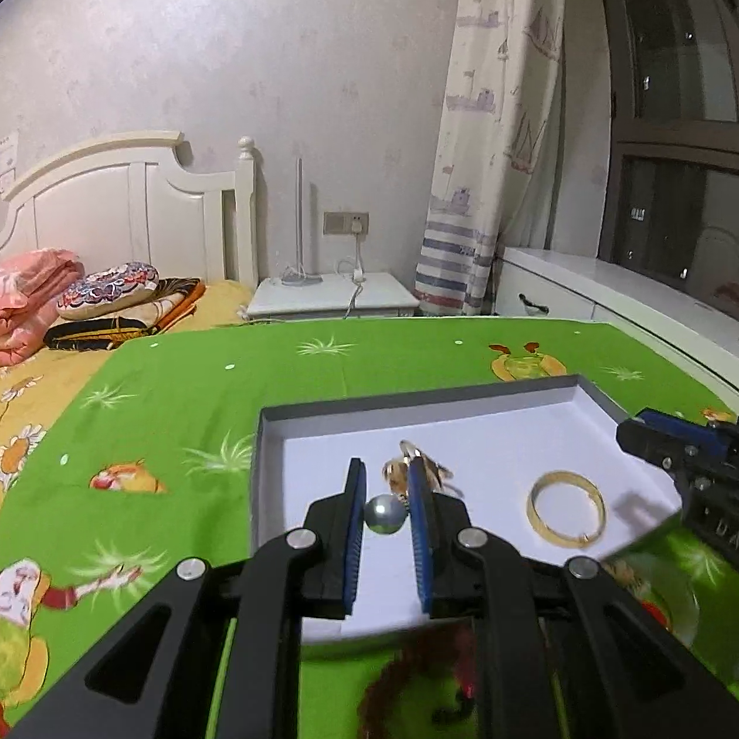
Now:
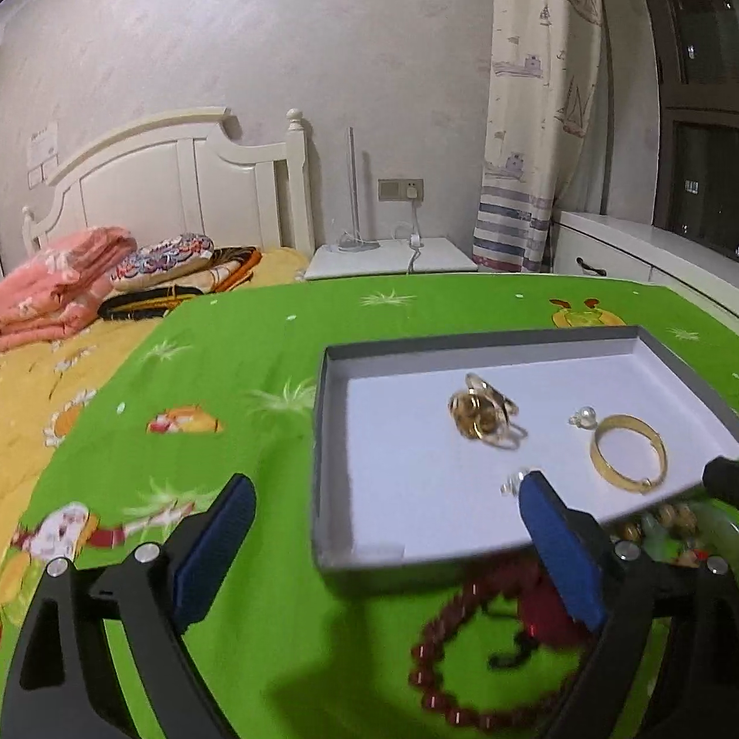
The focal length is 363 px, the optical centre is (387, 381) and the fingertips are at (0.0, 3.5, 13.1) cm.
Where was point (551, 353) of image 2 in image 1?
[489, 406]
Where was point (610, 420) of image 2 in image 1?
[547, 477]
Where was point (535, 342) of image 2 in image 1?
[474, 398]
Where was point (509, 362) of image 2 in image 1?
[448, 418]
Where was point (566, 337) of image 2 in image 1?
[504, 390]
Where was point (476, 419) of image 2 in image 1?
[410, 483]
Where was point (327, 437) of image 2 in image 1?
[264, 502]
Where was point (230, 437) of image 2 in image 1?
[170, 499]
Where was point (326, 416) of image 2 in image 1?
[262, 481]
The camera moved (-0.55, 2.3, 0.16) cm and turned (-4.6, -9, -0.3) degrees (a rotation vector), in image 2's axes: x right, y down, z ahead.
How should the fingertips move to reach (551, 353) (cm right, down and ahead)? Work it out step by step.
In image 1: (489, 406)
Lens distortion: too large to triangulate
Depth by eye ≈ 28.2 cm
Right of the camera ≈ 13.8 cm
Down from the camera ≈ -2.4 cm
Offset = (right, down, depth) − fingertips = (13.8, -2.4, 28.2) − (0.0, 3.5, 13.1) = (13.8, -5.9, 15.1) cm
Between the fingers? no
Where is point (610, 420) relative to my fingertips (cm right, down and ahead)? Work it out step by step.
In image 1: (547, 477)
Lens distortion: too large to triangulate
Depth by eye ≈ 21.2 cm
Right of the camera ≈ 15.1 cm
Down from the camera ≈ 2.7 cm
Offset = (right, down, depth) − fingertips = (15.1, 2.7, 21.2) − (0.0, 3.5, 13.1) = (15.1, -0.8, 8.1) cm
Between the fingers? no
